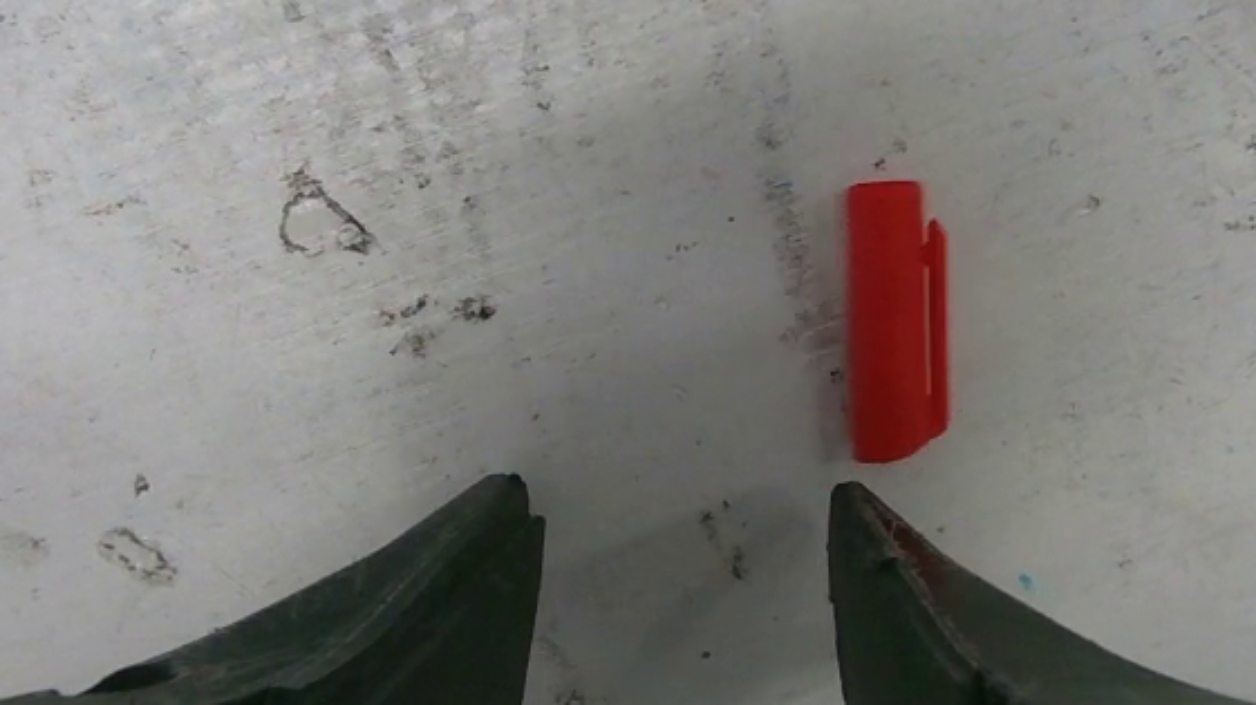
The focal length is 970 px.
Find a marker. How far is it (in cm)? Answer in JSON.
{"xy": [894, 242], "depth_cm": 14.6}
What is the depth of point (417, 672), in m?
0.096
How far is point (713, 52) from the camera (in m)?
0.138
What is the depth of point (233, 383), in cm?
14.1
